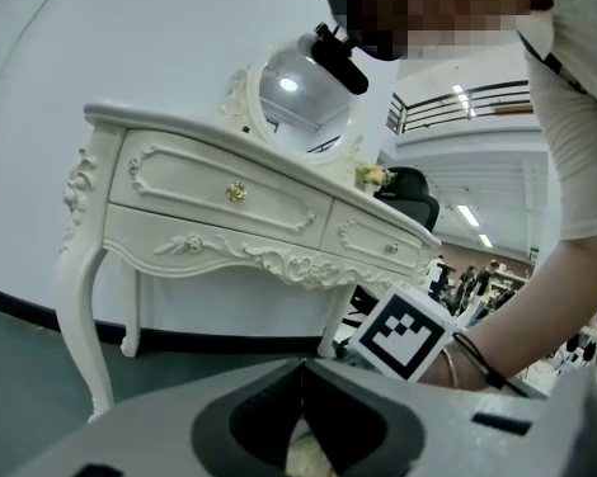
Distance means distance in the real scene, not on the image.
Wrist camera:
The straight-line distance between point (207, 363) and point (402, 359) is 85 cm.
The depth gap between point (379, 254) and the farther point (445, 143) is 183 cm.
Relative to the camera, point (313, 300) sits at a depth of 94 cm.
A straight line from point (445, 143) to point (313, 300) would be 305 cm long.
